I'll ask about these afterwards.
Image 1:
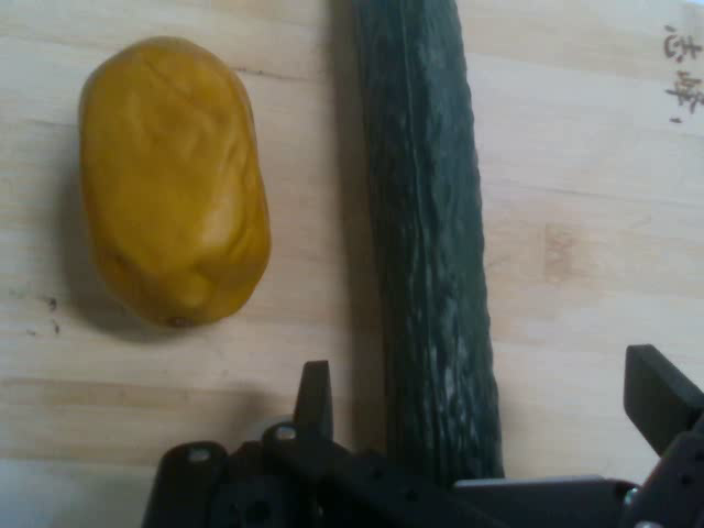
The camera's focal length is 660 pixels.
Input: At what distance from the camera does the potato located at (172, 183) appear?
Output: 0.177 m
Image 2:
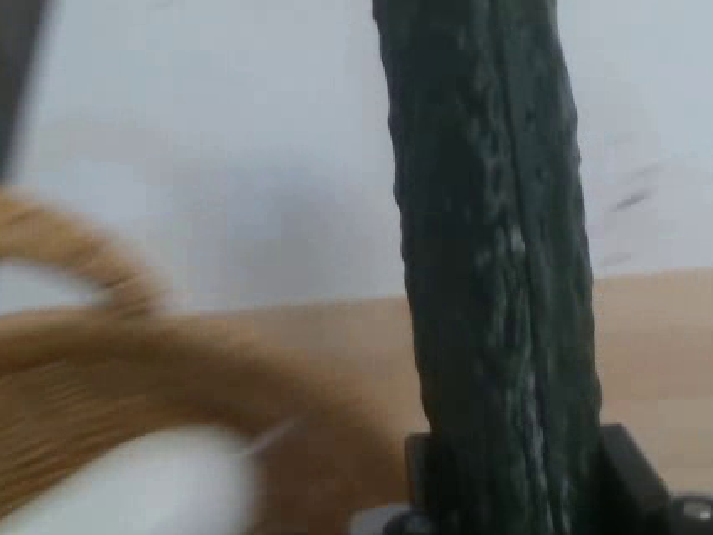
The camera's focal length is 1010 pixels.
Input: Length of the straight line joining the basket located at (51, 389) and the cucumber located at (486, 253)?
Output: 0.227 m
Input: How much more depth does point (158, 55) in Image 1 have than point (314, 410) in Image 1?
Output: 0.047 m
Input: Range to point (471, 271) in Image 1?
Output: 0.206 m
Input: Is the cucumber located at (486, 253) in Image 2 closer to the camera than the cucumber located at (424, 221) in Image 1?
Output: yep
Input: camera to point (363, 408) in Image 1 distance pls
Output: 0.225 m
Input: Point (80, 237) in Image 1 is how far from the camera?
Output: 0.221 m
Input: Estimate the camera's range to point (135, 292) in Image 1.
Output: 0.181 m
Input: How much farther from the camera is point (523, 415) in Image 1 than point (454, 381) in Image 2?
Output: 0.079 m
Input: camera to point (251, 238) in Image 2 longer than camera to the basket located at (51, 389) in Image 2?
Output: yep
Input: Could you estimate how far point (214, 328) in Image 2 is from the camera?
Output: 0.310 m
